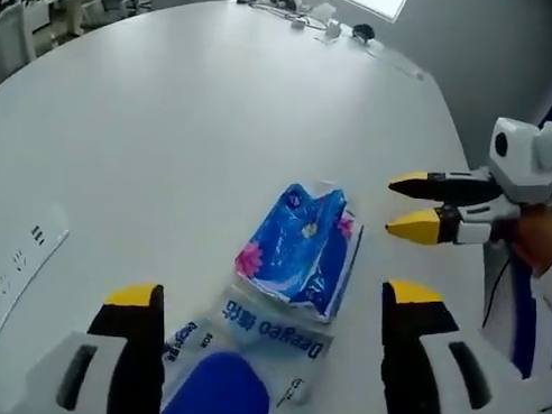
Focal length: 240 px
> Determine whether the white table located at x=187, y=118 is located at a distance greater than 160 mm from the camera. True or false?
true
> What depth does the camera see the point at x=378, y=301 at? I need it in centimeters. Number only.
23.9
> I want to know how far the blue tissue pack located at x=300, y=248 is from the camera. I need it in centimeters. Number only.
22.7
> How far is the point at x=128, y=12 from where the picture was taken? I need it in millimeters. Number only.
1363
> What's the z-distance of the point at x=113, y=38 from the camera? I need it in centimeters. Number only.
39.7
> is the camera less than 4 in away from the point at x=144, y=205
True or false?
false
